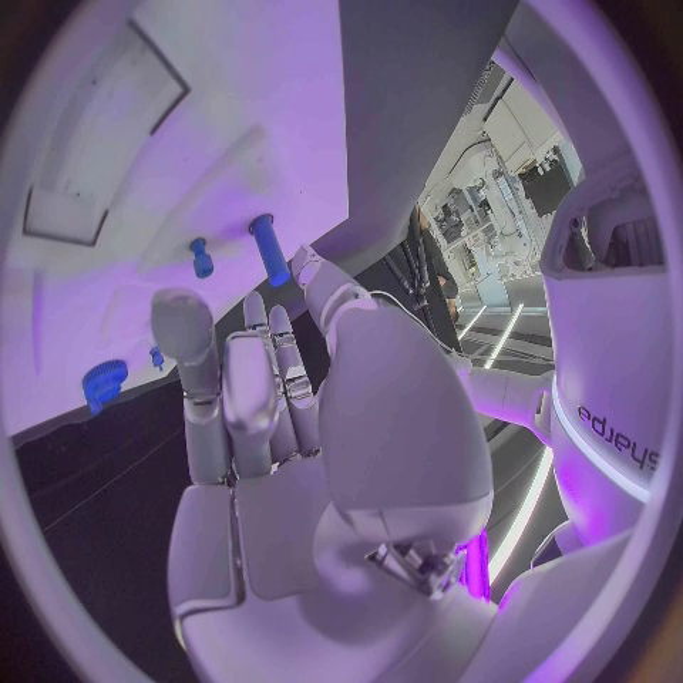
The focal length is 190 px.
The blue peg seen at (268, 246) lies at roughly 129 millimetres from the camera.
The camera is separated from pixel (393, 242) by 529 millimetres.
Of pixel (350, 246) and pixel (309, 198), the one sitting further away is pixel (350, 246).
Looking through the camera, pixel (450, 194) is about 2657 millimetres away.
Between pixel (498, 433) and pixel (187, 261), the one that lies farther from the camera is pixel (498, 433).
From the lens, pixel (313, 162) is about 117 millimetres away.
